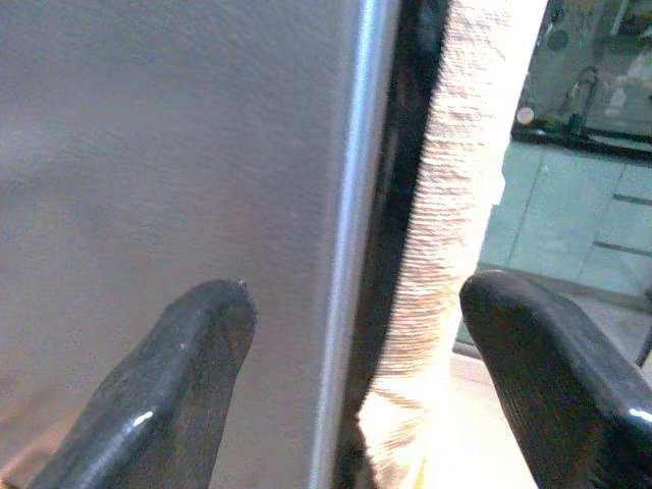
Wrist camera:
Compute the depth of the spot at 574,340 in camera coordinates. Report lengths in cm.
Around 6.5 cm.
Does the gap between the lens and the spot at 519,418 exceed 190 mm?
No.
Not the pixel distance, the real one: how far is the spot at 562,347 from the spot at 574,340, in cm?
Around 0.2 cm.
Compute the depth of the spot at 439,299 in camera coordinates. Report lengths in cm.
Around 13.5 cm.
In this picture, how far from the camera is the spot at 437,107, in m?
Around 0.109 m.
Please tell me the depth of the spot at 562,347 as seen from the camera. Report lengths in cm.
Around 6.5 cm.
